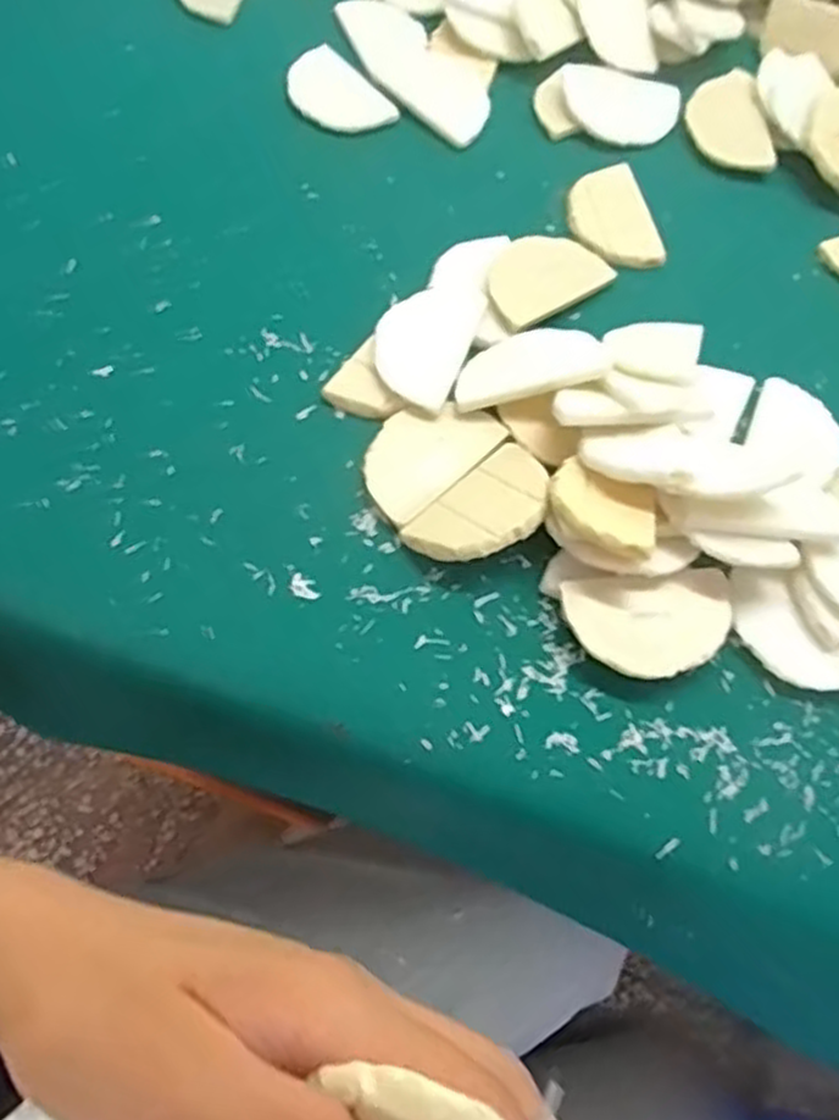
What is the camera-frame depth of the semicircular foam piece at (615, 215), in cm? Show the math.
Opposite edges: (601, 168), (645, 269)
True size across the line of sight ≈ 5.8 cm
Apparent size = √((645 - 601)² + (269 - 168)²) = 110 px
Focal length ≈ 860 px
Depth = focal length · true size / apparent size = 860 · 5.8 / 110 = 45.3 cm
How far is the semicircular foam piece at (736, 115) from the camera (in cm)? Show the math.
Opposite edges: (732, 69), (764, 174)
True size across the line of sight ≈ 6.3 cm
Apparent size = √((764 - 732)² + (174 - 69)²) = 110 px
Depth = focal length · true size / apparent size = 860 · 6.3 / 110 = 49.3 cm
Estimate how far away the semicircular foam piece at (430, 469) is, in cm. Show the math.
Opposite edges: (378, 509), (490, 414)
True size across the line of sight ≈ 6.6 cm
Apparent size = √((490 - 378)² + (509 - 414)²) = 147 px
Depth = focal length · true size / apparent size = 860 · 6.6 / 147 = 38.6 cm
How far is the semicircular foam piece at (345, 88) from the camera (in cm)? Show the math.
Opposite edges: (301, 54), (381, 128)
True size across the line of sight ≈ 6.2 cm
Apparent size = √((381 - 301)² + (128 - 54)²) = 109 px
Depth = focal length · true size / apparent size = 860 · 6.2 / 109 = 48.9 cm
